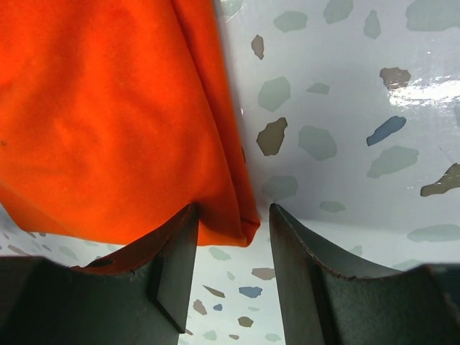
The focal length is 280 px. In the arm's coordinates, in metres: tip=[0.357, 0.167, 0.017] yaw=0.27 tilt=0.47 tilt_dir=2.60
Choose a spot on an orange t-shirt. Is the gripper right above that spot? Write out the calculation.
Orange t-shirt: pixel (108, 122)
Where the gripper would land: (233, 210)
Offset right in the image ≈ -0.049 m
Offset up in the image ≈ 0.050 m
Image right, in the arm's axes = (cos(yaw), sin(yaw)) = (cos(0.27), sin(0.27)) = (0.964, 0.267)
Image up, in the arm's axes = (-sin(yaw), cos(yaw)) = (-0.267, 0.964)
Move = offset right × image right + offset up × image up = -0.049 × (0.964, 0.267) + 0.050 × (-0.267, 0.964) = (-0.061, 0.035) m
Target = tip + move = (0.357, 0.167) + (-0.061, 0.035) = (0.296, 0.202) m
Length of the move = √((-0.061)² + 0.035²) = 0.070 m
Lined up (within 0.02 m)? 0.070 ≥ 0.02, so no
